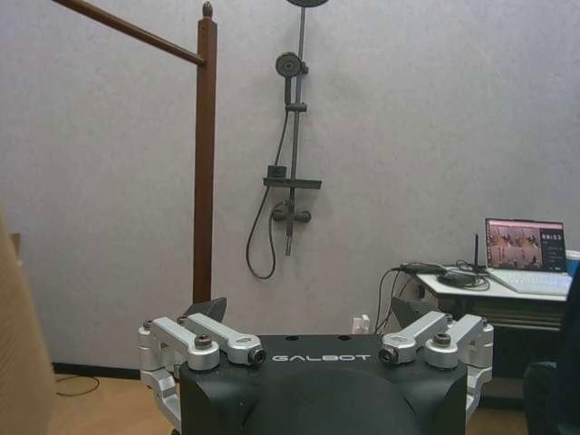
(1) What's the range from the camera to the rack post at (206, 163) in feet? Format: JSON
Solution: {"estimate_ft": 3.2}
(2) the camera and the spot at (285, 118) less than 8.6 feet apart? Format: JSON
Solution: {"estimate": true}
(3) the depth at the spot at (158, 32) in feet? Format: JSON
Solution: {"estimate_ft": 5.8}
